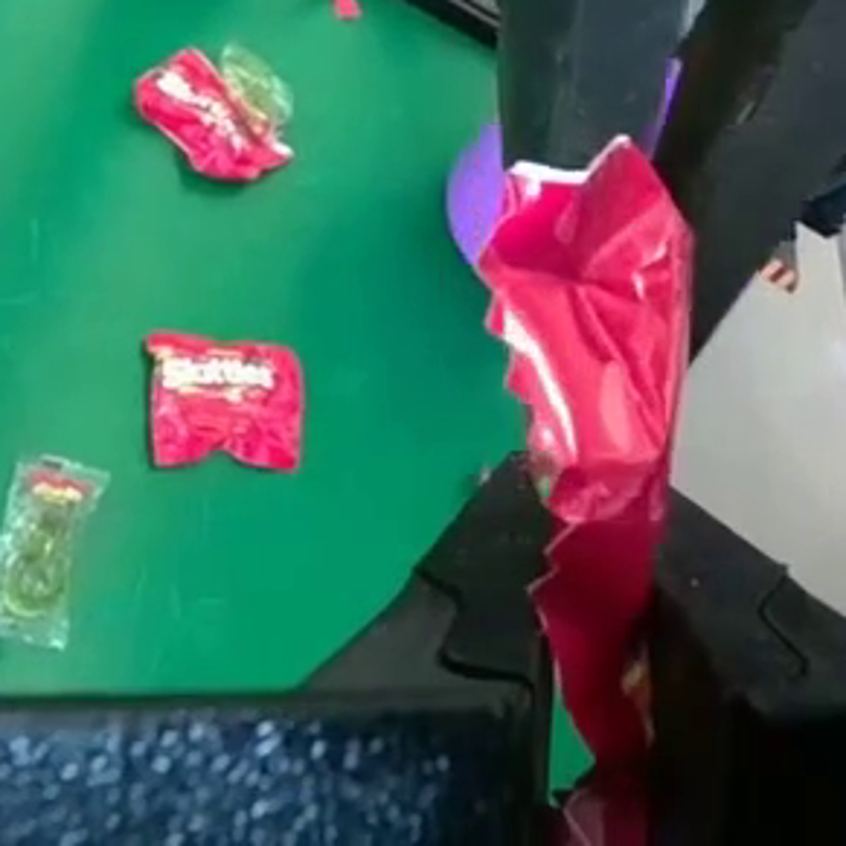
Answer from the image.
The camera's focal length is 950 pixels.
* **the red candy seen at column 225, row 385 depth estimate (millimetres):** 470
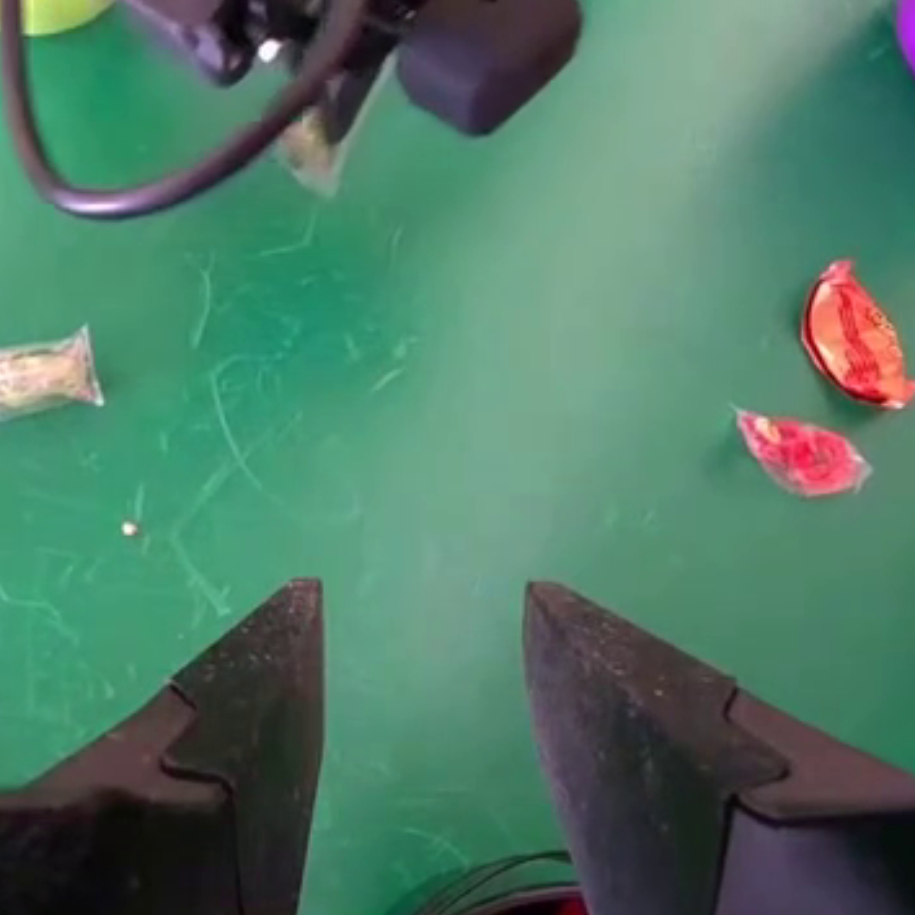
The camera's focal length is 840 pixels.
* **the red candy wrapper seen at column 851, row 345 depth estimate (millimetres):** 402
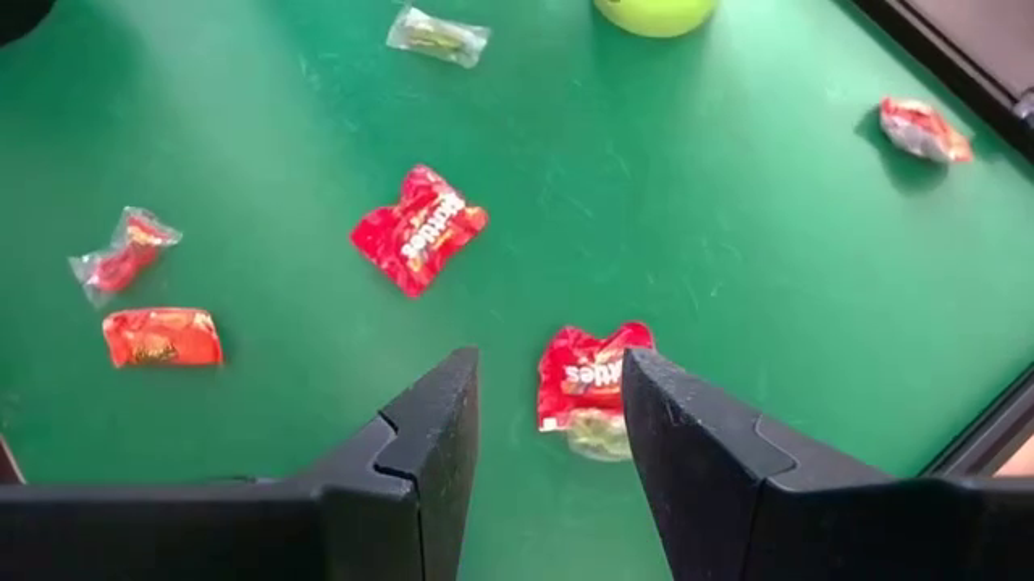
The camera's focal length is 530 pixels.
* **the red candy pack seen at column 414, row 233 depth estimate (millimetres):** 371
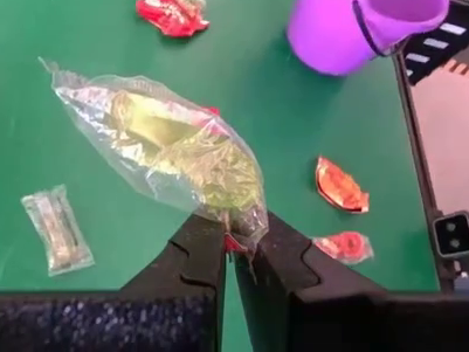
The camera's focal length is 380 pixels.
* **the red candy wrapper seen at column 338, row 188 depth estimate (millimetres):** 419
